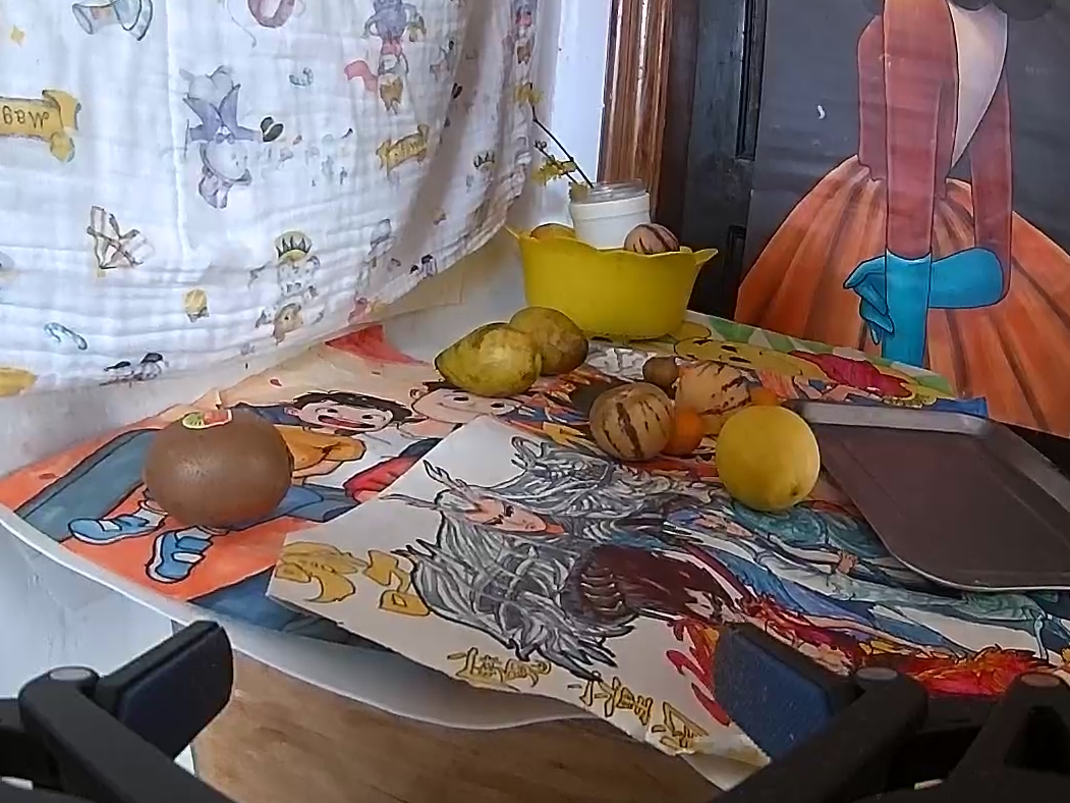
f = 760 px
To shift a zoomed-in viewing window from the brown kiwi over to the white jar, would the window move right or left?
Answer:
right
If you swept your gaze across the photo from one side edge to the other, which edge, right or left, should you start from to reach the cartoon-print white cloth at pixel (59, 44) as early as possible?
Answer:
left
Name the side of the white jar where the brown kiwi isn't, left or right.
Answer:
right
